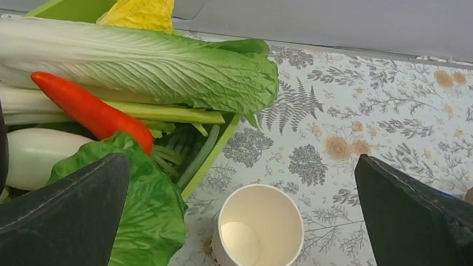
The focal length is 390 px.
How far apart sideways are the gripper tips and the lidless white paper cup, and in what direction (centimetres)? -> right: 1.5 cm
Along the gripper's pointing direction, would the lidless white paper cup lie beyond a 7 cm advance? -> yes
